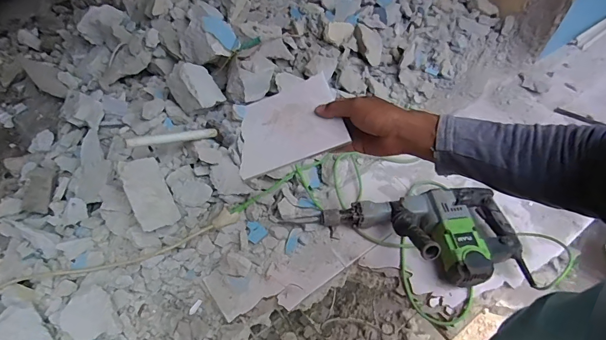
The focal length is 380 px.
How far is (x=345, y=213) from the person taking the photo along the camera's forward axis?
0.994 metres

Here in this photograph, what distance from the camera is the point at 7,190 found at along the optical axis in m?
1.189

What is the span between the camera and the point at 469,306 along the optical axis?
37.24 inches

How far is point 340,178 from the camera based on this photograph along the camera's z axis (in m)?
1.124

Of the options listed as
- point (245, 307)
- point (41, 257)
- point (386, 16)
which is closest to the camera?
point (245, 307)

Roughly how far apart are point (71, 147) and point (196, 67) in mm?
492

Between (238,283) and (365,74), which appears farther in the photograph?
(365,74)

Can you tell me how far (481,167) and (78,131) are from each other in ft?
4.238

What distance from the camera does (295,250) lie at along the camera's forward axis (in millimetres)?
988

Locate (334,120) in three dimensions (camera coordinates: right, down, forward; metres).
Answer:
(0.046, -0.074, 0.561)

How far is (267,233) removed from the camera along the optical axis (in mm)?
1009

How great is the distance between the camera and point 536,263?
41.92 inches

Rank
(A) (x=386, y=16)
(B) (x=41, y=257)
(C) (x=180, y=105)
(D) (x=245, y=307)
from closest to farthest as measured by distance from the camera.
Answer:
(D) (x=245, y=307) < (B) (x=41, y=257) < (C) (x=180, y=105) < (A) (x=386, y=16)

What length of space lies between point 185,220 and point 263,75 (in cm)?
50.5

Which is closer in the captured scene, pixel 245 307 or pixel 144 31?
pixel 245 307

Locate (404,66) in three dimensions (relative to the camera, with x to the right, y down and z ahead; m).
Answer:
(0.360, -0.367, 1.351)

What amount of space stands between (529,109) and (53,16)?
2368 mm

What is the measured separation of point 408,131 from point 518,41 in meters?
1.350

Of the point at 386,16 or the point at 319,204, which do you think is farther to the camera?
the point at 386,16

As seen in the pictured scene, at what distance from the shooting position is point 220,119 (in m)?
1.242

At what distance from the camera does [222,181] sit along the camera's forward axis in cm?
104.4

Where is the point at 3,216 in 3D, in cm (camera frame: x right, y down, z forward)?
(-86.1, 13.4, 109.4)

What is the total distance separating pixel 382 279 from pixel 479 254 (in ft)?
0.796
